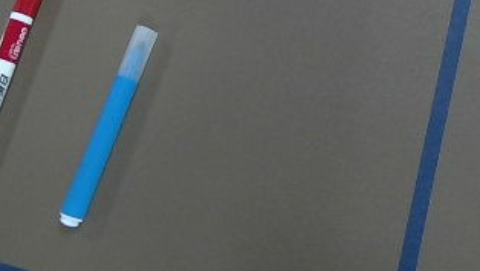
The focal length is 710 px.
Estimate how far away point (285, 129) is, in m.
0.443
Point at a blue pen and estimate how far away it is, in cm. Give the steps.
Position in the image: (74, 210)
Edge pixels: (67, 226), (149, 28)
Size in the image = √((149 - 67)² + (226 - 28)²) = 214 px
Real size ≈ 13.4 cm
Distance from the camera = focal length × real size / size in the image = 710 × 13.4 / 214 = 44.5 cm
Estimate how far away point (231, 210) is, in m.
0.436
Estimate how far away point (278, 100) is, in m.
0.448
